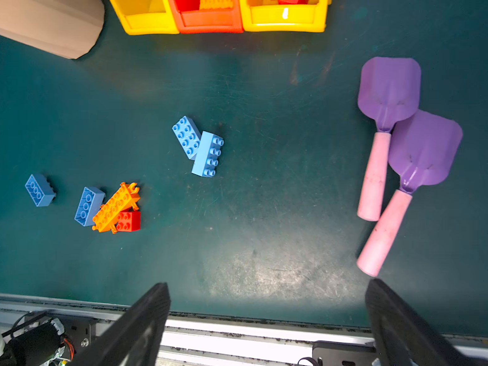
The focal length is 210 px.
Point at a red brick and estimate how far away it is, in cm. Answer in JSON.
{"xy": [128, 221], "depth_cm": 37.3}
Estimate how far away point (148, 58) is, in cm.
40.7
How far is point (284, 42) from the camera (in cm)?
32.8
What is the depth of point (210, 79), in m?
0.363
